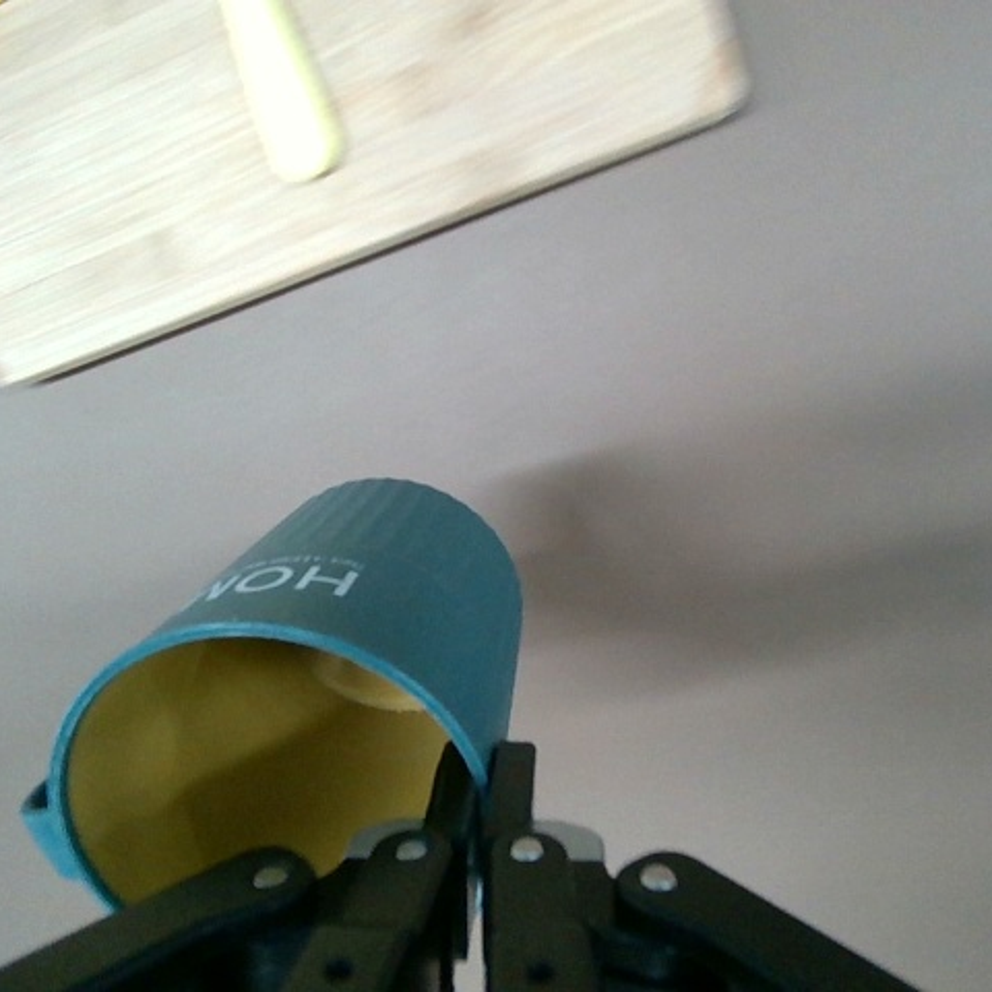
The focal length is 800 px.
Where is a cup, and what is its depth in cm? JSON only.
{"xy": [286, 714], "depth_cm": 22.0}
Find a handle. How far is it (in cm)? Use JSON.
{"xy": [286, 94], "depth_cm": 29.5}
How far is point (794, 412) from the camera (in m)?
0.319
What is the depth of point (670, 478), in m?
0.331
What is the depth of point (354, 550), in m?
0.165
